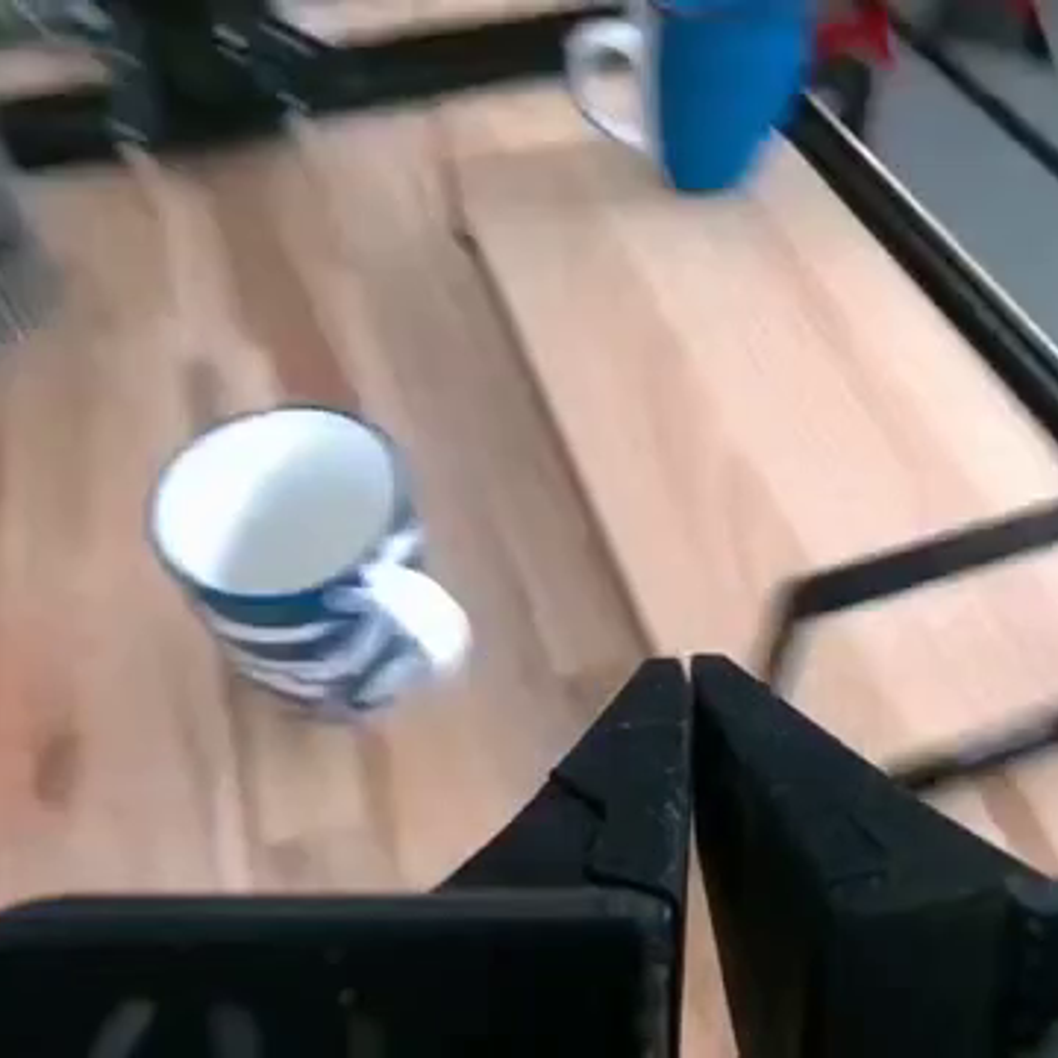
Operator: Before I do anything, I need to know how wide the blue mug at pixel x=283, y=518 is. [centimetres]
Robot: About 7.4cm
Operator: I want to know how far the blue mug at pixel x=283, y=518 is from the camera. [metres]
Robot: About 0.341m
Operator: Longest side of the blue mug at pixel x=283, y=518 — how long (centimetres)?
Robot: About 11.7cm
